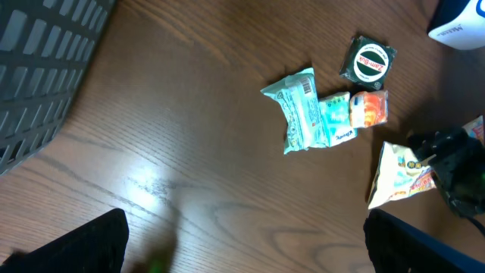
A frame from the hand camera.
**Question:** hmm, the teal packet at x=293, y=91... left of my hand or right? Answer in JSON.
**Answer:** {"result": "right"}

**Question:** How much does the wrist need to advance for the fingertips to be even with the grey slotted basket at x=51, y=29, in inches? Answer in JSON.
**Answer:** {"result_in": 5.8}

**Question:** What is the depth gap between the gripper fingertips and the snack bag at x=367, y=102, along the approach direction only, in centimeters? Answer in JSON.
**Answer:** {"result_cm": 27.2}

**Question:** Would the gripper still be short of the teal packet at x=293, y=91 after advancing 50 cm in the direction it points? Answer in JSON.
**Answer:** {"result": false}

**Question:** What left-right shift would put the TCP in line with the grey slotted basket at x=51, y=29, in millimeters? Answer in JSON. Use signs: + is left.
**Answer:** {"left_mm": 158}

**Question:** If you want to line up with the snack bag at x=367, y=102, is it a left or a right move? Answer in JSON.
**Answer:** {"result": "right"}

